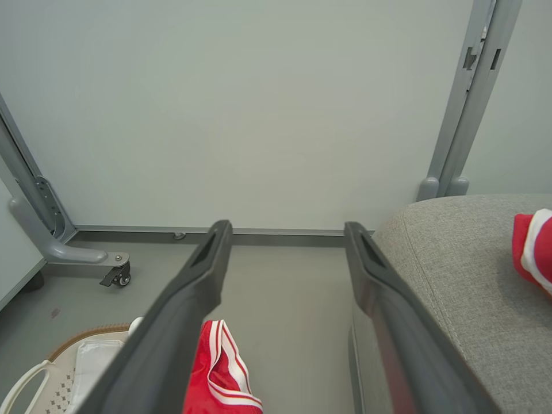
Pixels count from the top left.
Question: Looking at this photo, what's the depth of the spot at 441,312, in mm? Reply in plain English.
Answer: Depth: 250 mm.

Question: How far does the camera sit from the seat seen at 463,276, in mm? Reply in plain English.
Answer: About 265 mm from the camera.

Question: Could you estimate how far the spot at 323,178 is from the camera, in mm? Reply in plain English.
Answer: It's roughly 652 mm from the lens.

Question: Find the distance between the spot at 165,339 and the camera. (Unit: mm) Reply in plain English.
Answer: 65 mm, roughly.

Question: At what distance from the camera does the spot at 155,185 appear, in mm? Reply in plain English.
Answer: About 697 mm from the camera.

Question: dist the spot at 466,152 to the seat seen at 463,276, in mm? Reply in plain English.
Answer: Roughly 435 mm in a straight line.

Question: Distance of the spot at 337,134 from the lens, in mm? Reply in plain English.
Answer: Maybe 590 mm.

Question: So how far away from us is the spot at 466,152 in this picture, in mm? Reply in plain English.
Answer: 588 mm from the camera.

